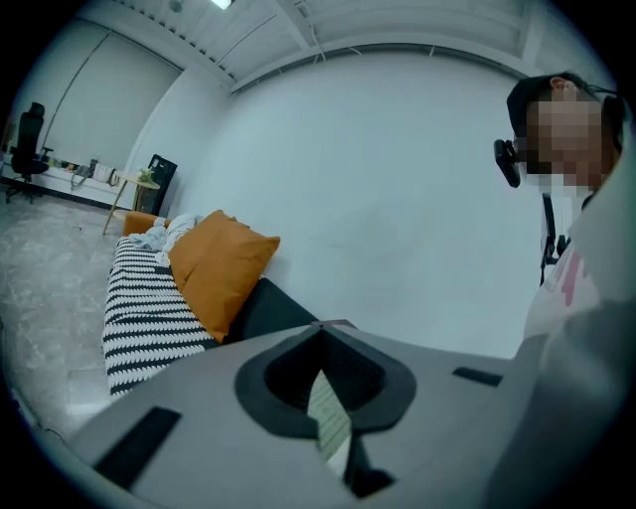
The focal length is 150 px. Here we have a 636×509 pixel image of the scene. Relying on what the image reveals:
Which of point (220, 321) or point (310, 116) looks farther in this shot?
point (310, 116)

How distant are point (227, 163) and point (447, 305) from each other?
5.804 feet

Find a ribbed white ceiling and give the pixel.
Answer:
[297,26]

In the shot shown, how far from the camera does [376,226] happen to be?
21.03 inches

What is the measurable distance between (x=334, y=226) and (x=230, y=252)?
438 mm

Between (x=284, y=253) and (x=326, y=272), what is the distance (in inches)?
9.07

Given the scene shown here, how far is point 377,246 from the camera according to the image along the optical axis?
20.66 inches

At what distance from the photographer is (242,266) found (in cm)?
55.4

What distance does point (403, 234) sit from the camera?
48.8cm

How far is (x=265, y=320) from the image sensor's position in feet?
1.849

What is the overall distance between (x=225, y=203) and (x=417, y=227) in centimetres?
122.9

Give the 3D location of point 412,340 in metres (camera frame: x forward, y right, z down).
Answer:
(0.427, 0.331, 0.305)

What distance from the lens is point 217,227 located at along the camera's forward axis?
0.711m

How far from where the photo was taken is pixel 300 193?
0.702m

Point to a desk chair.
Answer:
[35,124]

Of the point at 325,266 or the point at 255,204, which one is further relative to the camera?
the point at 255,204

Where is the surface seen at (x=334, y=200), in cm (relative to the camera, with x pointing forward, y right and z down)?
(62.0, 7.0, -22.8)

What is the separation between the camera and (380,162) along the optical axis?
1.806ft

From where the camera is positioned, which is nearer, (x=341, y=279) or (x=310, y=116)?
(x=341, y=279)
